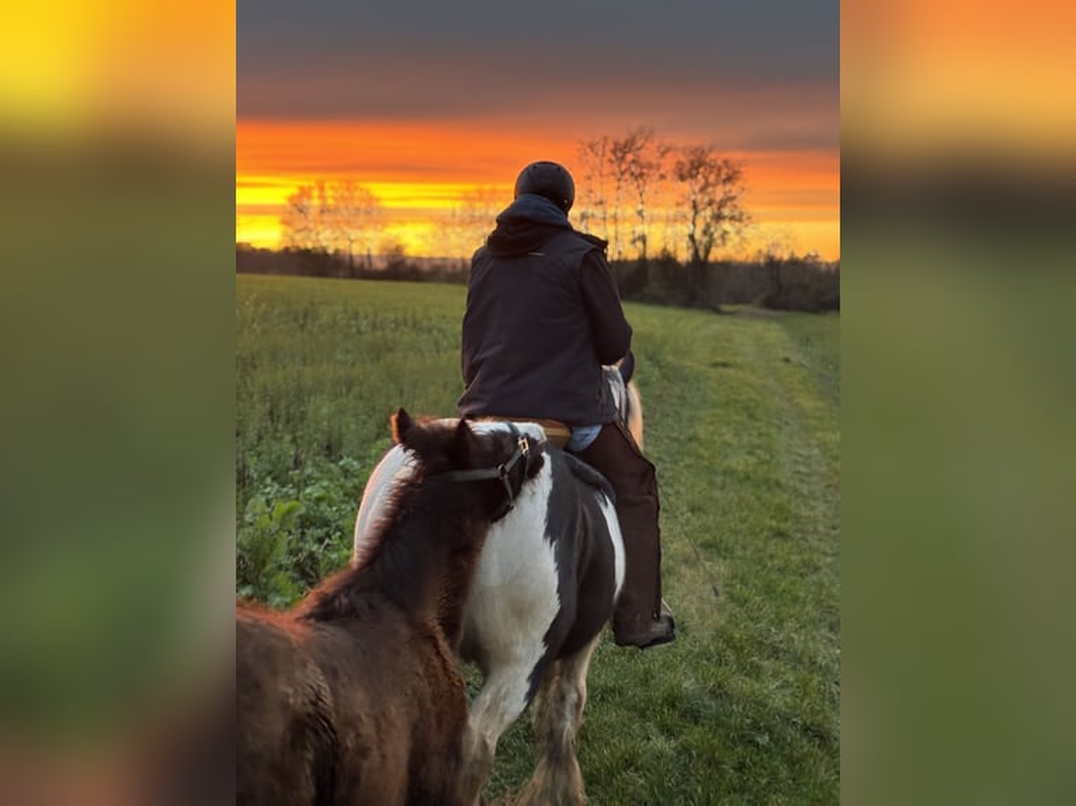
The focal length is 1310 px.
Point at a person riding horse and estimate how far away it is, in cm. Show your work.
Location: (559, 368)
Edge pixels: (517, 179), (656, 642)
Apparent size = √((656 − 517)² + (642 − 179)²) = 483 px
Real size ≈ 138.0 cm
Depth = focal length × real size ÷ apparent size = 1310 × 138.0 ÷ 483 = 374.3 cm
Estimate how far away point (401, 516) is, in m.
3.00
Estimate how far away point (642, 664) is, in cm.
514.5
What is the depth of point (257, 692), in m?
2.36
